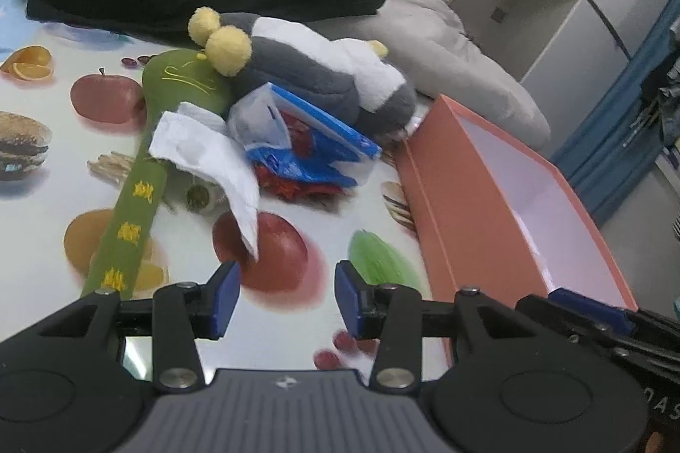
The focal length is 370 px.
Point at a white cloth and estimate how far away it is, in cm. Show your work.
Location: (199, 150)
Edges: (161, 116), (257, 211)
Span in pixels = sqrt((257 - 161)^2 + (211 - 116)^2) = 135 px
Real span ≈ 11.3 cm
Depth = focal length * real span / span in pixels = 370 * 11.3 / 135 = 31.0 cm
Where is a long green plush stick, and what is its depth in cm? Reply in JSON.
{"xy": [175, 77], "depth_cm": 33.5}
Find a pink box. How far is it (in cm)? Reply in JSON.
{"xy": [500, 221], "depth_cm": 29.9}
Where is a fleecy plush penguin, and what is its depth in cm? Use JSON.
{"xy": [344, 77], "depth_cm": 41.9}
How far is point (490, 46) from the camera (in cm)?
194.0
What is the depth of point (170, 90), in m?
0.325
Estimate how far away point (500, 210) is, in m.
0.302
